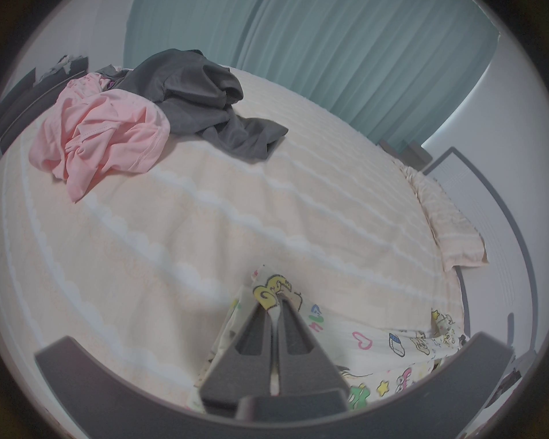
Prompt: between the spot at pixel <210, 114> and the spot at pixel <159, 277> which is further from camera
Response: That would be the spot at pixel <210, 114>.

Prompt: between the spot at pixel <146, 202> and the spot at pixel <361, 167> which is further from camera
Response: That would be the spot at pixel <361, 167>.

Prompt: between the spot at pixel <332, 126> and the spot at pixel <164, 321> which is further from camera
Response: That would be the spot at pixel <332, 126>.

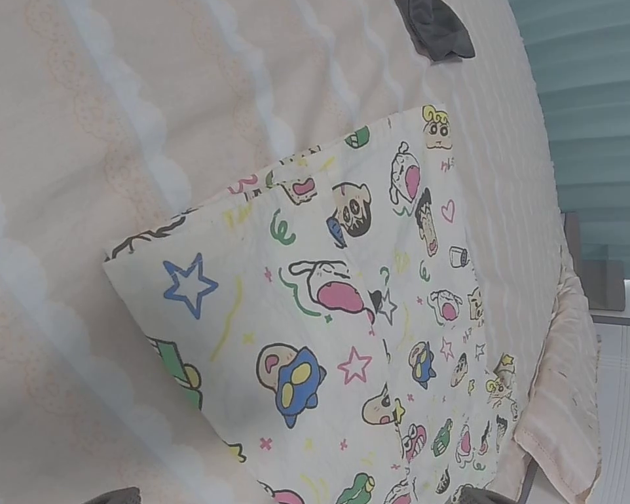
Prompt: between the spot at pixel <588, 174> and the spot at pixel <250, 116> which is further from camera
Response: That would be the spot at pixel <588, 174>.

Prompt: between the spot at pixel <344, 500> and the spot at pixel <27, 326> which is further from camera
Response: That would be the spot at pixel <344, 500>.

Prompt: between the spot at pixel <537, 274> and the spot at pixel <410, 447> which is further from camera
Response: That would be the spot at pixel <537, 274>.

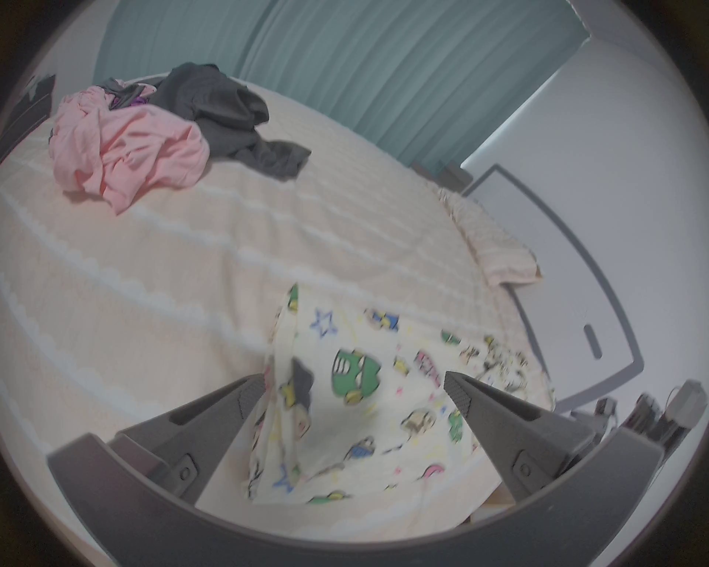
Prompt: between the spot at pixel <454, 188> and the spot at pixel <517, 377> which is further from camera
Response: That would be the spot at pixel <454, 188>.

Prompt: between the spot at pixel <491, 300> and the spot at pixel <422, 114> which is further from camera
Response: That would be the spot at pixel <422, 114>.

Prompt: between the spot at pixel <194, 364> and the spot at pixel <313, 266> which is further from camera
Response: That would be the spot at pixel <313, 266>.

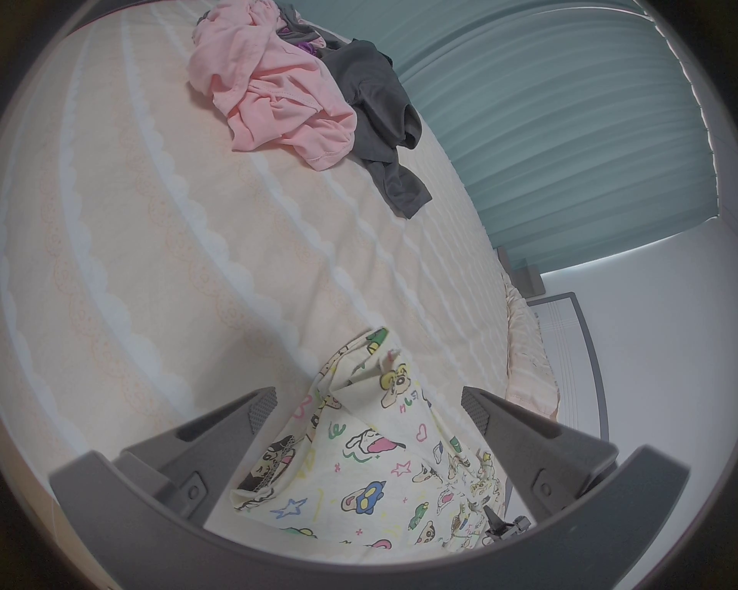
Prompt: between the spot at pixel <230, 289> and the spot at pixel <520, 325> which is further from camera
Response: That would be the spot at pixel <520, 325>.

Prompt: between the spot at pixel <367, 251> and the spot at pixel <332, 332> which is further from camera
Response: That would be the spot at pixel <367, 251>.

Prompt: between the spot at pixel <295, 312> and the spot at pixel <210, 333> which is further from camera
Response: That would be the spot at pixel <295, 312>.

